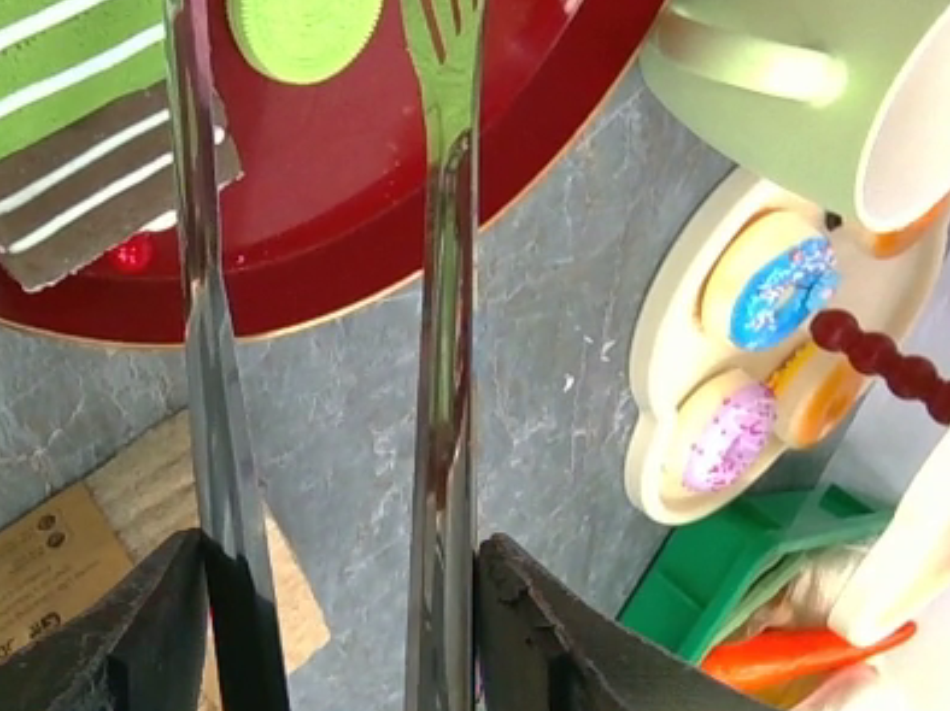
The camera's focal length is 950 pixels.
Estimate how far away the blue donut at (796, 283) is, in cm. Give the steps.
Actual span ≈ 6.2 cm
Opposite edges: (730, 342), (832, 250)
Span in pixels = √((832 − 730)² + (342 − 250)²) = 137 px
Depth = focal length × actual span ÷ span in pixels = 950 × 6.2 ÷ 137 = 43.0 cm
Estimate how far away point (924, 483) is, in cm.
38.0
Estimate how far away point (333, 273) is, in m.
0.298
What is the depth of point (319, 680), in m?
0.468
